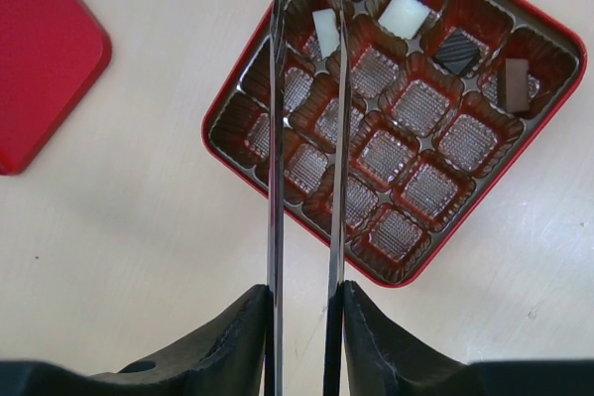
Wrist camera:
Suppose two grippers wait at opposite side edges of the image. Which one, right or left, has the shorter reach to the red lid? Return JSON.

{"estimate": "left"}

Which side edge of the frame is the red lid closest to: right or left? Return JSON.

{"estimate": "left"}

